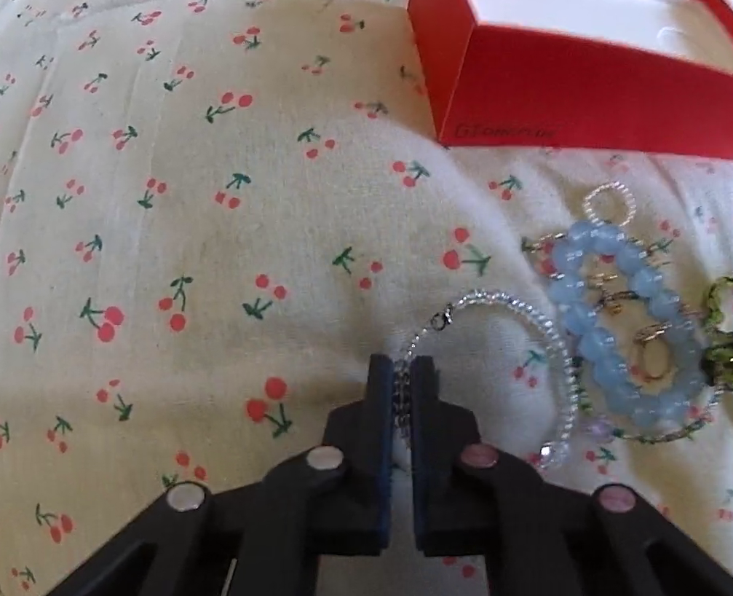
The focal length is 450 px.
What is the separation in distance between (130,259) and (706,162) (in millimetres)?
256

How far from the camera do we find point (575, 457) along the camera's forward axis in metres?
0.12

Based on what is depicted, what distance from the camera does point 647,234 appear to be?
151 millimetres

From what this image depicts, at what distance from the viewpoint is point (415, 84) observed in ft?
0.54

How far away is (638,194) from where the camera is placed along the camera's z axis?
0.512ft

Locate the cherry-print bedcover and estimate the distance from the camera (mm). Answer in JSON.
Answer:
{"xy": [126, 178], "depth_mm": 147}

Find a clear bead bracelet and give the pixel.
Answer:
[563,368]

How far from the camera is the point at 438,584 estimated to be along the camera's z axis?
106 millimetres

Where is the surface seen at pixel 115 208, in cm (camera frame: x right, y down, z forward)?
(-9.3, -3.1, 14.4)

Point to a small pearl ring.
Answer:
(589,204)

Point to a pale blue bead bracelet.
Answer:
(600, 352)

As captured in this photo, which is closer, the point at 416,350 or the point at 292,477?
the point at 292,477

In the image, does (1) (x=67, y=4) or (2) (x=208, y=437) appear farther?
(1) (x=67, y=4)

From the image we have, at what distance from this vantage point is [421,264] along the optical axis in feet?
0.45

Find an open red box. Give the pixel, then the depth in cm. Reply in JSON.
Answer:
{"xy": [600, 106], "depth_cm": 14.0}

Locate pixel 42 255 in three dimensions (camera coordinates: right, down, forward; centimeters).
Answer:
(-12.5, -1.3, 13.9)

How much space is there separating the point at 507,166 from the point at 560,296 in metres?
0.05

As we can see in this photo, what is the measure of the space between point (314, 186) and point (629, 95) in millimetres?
121

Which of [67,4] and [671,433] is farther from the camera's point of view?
[67,4]

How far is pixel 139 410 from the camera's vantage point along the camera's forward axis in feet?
0.40

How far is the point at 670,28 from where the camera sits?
0.503 ft

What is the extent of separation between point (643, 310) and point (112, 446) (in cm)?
18.7
